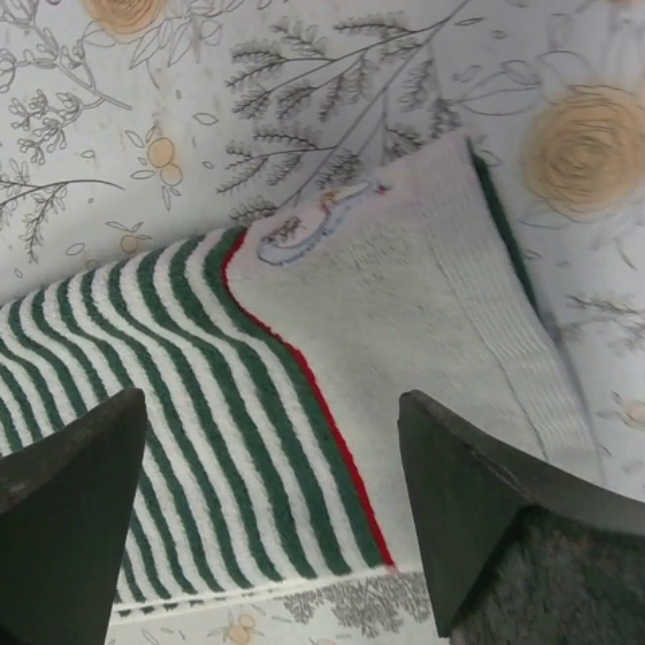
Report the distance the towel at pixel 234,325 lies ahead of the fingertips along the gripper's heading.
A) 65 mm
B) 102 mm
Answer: A
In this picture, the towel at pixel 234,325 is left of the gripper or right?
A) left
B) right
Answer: A
